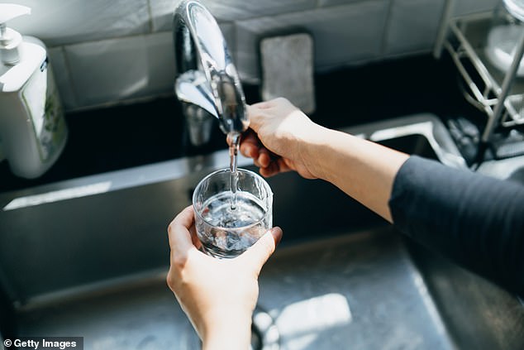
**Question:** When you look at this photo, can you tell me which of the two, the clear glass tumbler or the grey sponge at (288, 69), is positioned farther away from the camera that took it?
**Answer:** grey sponge

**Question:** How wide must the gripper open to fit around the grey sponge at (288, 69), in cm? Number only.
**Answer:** 7

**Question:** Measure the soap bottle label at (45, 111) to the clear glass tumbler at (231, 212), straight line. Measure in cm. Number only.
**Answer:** 25

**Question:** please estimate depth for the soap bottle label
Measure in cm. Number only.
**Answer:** 107

